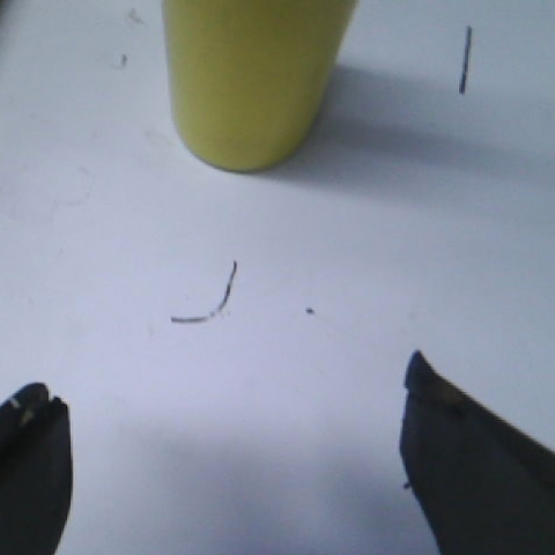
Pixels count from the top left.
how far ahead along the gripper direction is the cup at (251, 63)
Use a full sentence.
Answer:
To be level with the cup at (251, 63), the gripper must still advance 9.2cm.
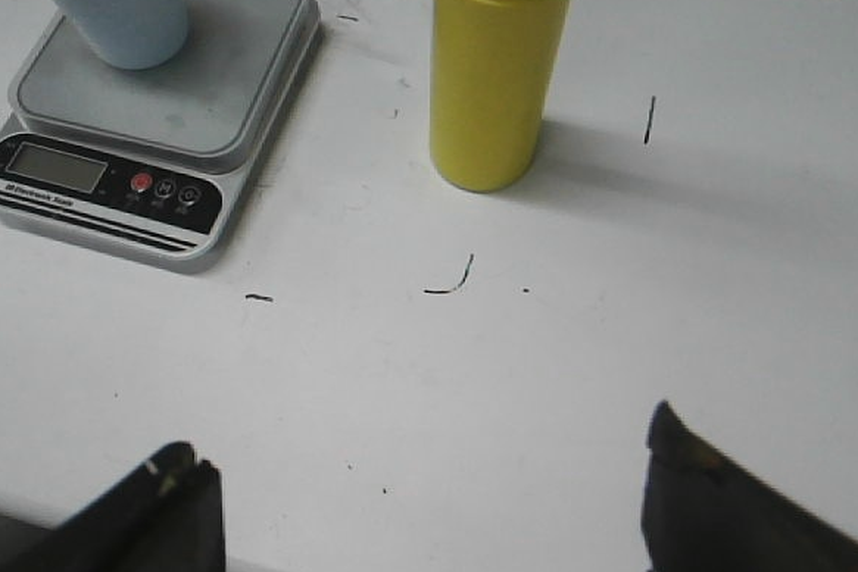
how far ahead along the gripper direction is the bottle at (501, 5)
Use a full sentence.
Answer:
To be level with the bottle at (501, 5), the gripper must still advance 22.8cm.
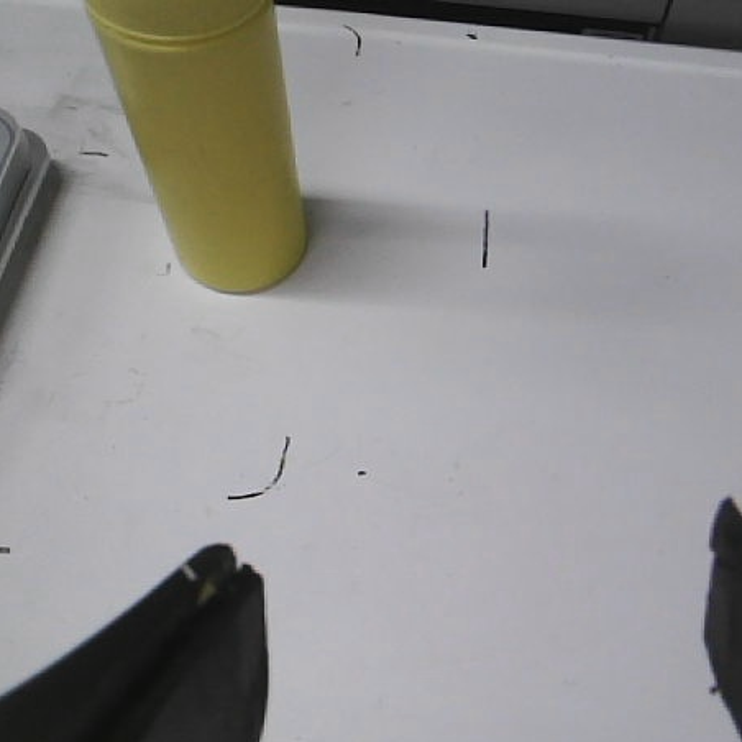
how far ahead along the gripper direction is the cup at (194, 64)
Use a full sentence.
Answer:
To be level with the cup at (194, 64), the gripper must still advance 19.4cm.
